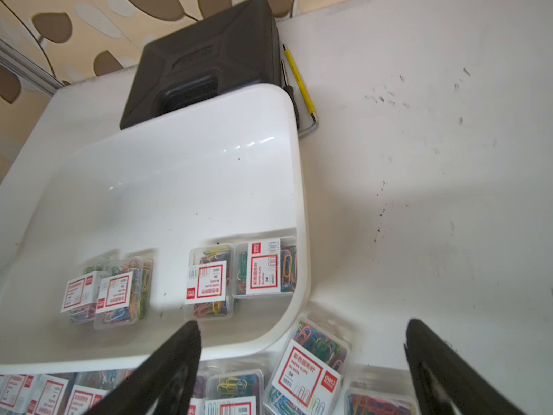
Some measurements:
Question: If the end effector travels 20 cm straight along where it's pointed, does it stop short of the shallow white tray at 194,179?
Answer: yes

Question: How far must I translate sideways so my jaws align with the shallow white tray at 194,179, in cm? Tell me briefly.
Answer: Maybe 15.1 cm to the left.

